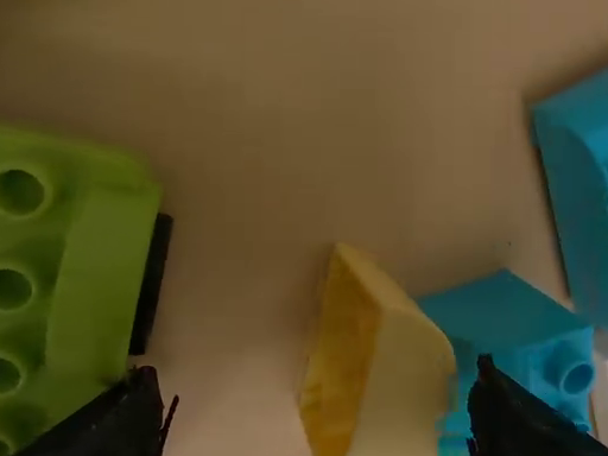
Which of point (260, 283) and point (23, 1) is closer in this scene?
point (23, 1)

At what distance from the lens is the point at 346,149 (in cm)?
10.1

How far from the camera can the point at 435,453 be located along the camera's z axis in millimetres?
90

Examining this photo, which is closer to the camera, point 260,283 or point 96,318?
point 96,318

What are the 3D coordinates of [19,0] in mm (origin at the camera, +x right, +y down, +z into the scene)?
(-49, -39, 79)

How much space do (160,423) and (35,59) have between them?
7.3 cm

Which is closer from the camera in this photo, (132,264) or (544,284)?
(132,264)

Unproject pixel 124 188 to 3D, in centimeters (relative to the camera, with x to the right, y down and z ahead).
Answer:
(-3.0, -0.7, 7.8)

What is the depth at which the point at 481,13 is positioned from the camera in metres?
0.097

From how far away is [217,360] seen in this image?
11.0 centimetres

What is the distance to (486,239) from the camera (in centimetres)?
11.8

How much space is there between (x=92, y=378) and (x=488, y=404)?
0.236 ft

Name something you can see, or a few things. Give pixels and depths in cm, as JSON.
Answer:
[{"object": "yellow block", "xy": [390, 394], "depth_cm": 8.4}, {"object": "green block", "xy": [101, 283], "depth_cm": 7.8}]

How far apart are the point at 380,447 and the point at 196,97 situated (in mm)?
76

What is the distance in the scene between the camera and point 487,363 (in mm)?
90

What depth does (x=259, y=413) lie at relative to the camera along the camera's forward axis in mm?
118

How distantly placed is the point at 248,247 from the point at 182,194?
19 millimetres

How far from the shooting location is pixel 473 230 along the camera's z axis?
0.116 m
